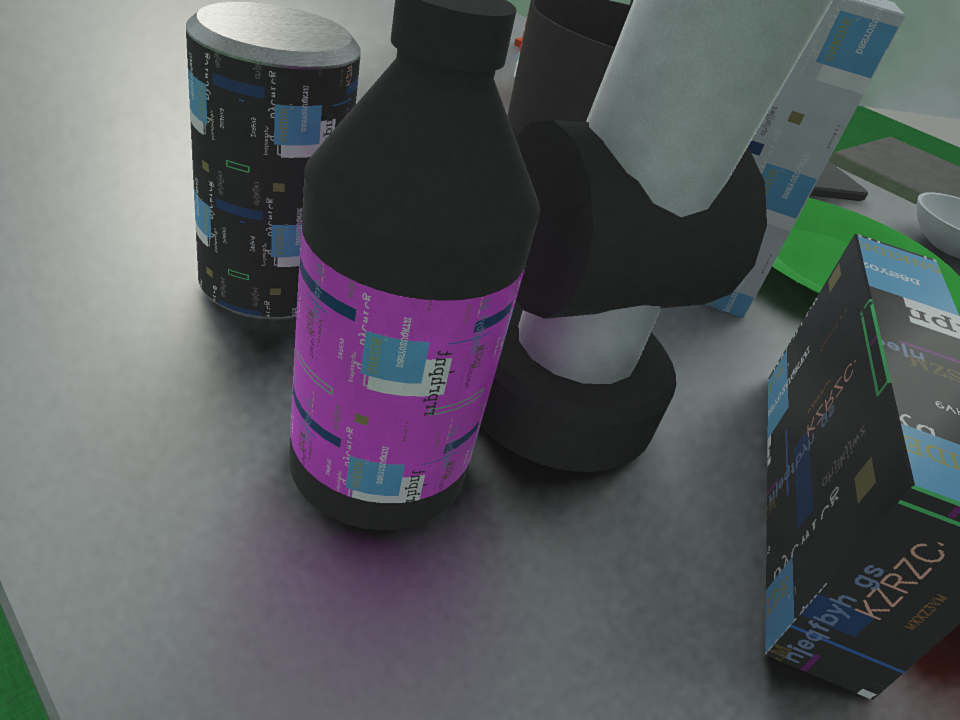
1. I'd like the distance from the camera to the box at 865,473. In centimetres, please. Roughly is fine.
22 cm.
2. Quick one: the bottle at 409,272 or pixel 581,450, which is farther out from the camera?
Pixel 581,450.
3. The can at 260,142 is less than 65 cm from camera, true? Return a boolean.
True
